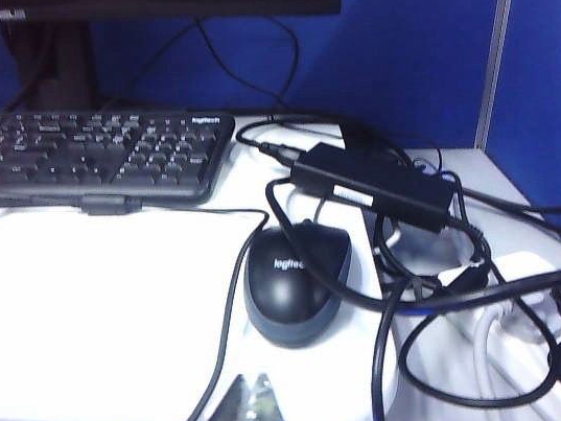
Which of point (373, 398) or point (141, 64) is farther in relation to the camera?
point (141, 64)

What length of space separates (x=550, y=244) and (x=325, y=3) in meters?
0.302

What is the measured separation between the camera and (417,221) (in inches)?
14.20

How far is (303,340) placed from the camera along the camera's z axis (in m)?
0.246

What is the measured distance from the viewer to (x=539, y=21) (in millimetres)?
479

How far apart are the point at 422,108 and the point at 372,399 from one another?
0.506 meters

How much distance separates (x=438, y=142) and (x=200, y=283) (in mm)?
448

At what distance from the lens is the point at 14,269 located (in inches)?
12.88

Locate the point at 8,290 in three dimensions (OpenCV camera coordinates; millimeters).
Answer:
(-171, 50, 307)

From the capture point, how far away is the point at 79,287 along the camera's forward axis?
1.008ft

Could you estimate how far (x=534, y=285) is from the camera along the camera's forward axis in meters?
0.173

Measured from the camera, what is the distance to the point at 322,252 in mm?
271

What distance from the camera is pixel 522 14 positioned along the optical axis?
0.514 m

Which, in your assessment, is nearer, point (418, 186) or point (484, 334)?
point (484, 334)

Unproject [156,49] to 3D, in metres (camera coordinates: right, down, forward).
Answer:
(-0.151, -0.196, 0.579)

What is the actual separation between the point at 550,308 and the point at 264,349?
7.09 inches

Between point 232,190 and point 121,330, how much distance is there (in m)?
0.171

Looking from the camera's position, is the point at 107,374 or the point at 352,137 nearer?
the point at 107,374

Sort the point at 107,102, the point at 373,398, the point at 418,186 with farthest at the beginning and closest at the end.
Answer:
the point at 107,102 > the point at 418,186 > the point at 373,398

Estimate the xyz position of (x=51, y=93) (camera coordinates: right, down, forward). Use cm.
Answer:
(-24.8, -12.7, 52.2)

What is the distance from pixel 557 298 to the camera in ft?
0.976

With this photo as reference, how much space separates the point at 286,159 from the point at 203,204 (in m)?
0.082

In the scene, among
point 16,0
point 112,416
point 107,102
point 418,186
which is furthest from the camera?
point 107,102
